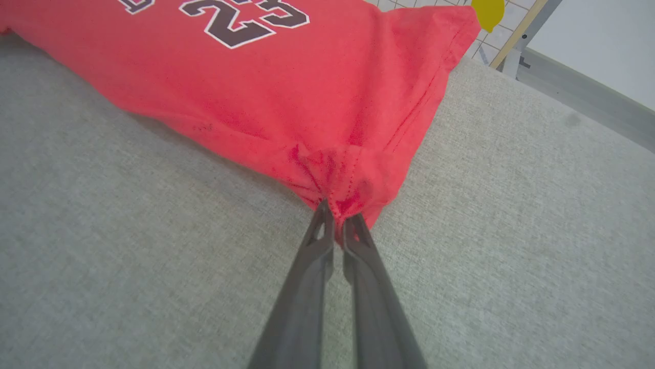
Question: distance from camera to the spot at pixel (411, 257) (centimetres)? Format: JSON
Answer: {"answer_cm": 13.7}

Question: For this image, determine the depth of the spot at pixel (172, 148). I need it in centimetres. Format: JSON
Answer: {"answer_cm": 14.8}

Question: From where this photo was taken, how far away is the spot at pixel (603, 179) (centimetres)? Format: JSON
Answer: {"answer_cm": 18.2}

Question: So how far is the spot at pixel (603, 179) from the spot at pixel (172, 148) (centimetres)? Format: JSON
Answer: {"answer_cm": 29.9}

